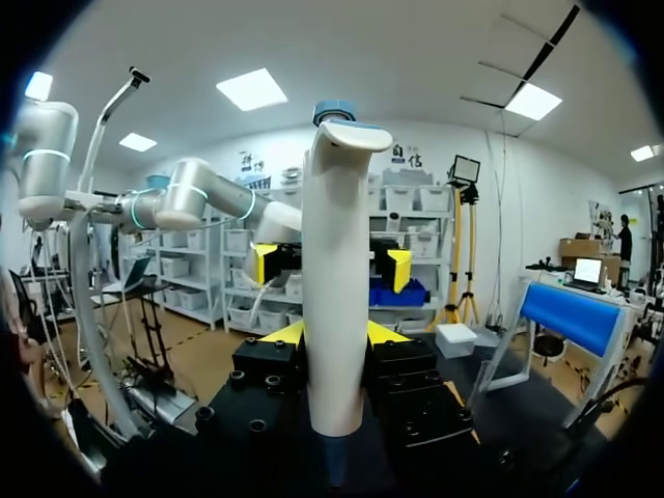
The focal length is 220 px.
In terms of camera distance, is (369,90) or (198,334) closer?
(369,90)

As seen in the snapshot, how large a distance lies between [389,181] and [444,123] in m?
1.132

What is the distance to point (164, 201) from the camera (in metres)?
0.414

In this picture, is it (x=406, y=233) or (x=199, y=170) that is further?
(x=406, y=233)

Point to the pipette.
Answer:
(338,292)

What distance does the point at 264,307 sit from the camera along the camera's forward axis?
233.3 centimetres

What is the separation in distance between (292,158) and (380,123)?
1197 millimetres

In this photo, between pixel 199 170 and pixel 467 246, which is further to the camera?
pixel 467 246

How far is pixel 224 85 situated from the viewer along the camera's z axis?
5.109 feet

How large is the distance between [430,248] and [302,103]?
80.94 inches

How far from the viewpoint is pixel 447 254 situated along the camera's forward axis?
214.7 cm

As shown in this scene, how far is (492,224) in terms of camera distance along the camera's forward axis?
84.49 inches

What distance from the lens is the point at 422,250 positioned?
1.817 meters

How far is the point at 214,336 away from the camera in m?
2.034

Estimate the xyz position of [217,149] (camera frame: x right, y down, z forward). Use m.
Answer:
(-1.874, -1.452, 2.864)

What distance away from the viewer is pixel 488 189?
2.158m

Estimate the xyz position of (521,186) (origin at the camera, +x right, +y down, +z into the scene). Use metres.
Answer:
(2.454, -0.741, 2.060)

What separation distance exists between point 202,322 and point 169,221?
2.596 metres
